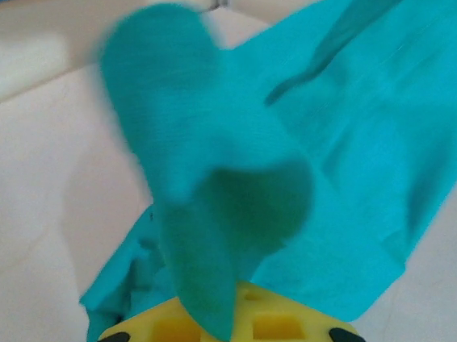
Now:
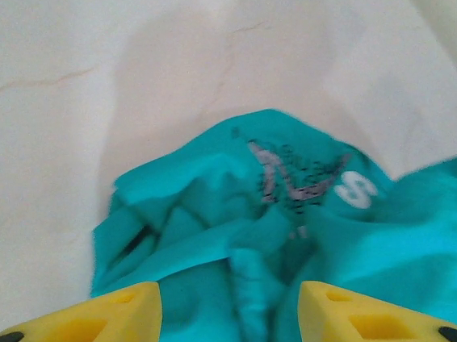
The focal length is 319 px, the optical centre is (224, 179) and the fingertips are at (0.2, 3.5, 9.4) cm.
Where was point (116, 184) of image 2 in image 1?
[81, 301]
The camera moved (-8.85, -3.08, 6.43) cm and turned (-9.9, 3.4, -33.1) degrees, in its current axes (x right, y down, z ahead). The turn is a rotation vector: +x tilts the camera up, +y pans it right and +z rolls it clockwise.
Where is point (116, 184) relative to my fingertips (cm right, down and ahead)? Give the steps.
Same point in image 1: (81, 301)
Lens distortion: small
Corrected for the turn = (81, 301) rotated by (9.9, -3.4, 33.1) degrees = (34, 145)
Shift in x = 34 - 116 = -82 px
Pixels from centre = 34 - 224 = -190 px
Depth = (focal length * move right - pixels from centre * move ahead) / shift = (319 * (-8.85) - (-190) * 6.43) / (-82) = (-2823.15 - (-1221.7)) / (-82) = -1601.45 / (-82) = 19.5 cm
Right of the camera = (x - centre x) * depth / focal length = (116 - 224) * 19.5 / 319 = -6.6 cm
Down from the camera = (y - centre y) * depth / focal length = (184 - 179) * 19.5 / 319 = 0.3 cm
From the fingertips = (right, down, depth) - fingertips = (-6.6, 0.3, 19.5) - (0.2, 3.5, 9.4) = (-6.8, -3.2, 10.1) cm
Between the fingers? no
